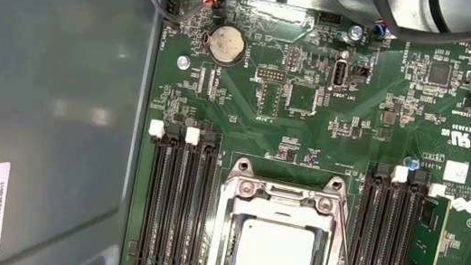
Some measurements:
the coin battery breadth - 2.0 centimeters
depth of the coin battery - 20.2 centimeters
the green motherboard range from camera - 20.9 centimeters
viewer distance to the cpu cover - 20.6 centimeters
